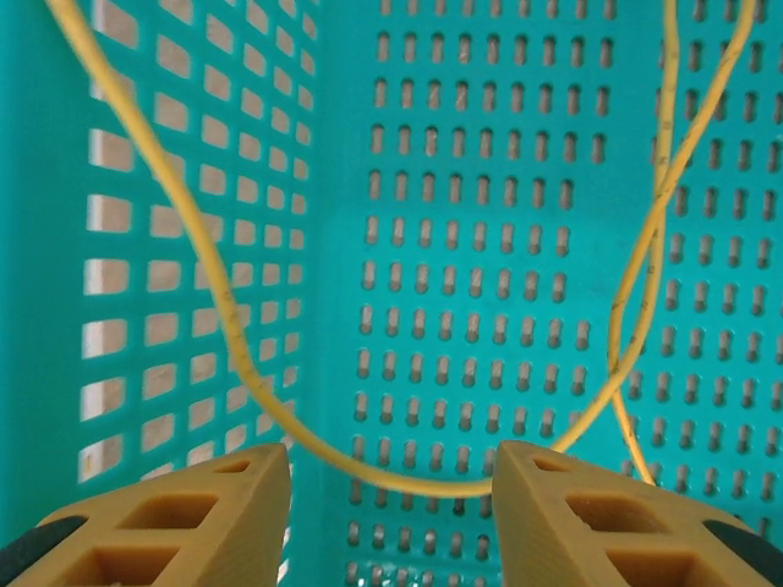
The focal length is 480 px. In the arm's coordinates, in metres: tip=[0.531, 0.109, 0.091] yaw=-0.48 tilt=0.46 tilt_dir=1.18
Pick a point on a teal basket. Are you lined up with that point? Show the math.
Teal basket: at (417, 174)
Going straight down, the gripper lands at: (402, 387)
Gap right in the picture ~ 0.006 m
Gap up in the picture ~ 0.072 m
Picture right, in the arm's axes = (cos(yaw), sin(yaw)) = (cos(-0.48), sin(-0.48)) = (0.887, -0.462)
Picture up, in the arm's axes = (-sin(yaw), cos(yaw)) = (0.462, 0.887)
Move = gap right * picture right + gap up * picture up = 0.006 * (0.887, -0.462) + 0.072 * (0.462, 0.887) = (0.039, 0.061) m
Goal = tip + move = (0.531, 0.109) + (0.039, 0.061) = (0.570, 0.170) m
Distance to move = sqrt(0.039**2 + 0.061**2) = 0.072 m
Lined up (within 0.02 m)? 0.072 >= 0.02, so no
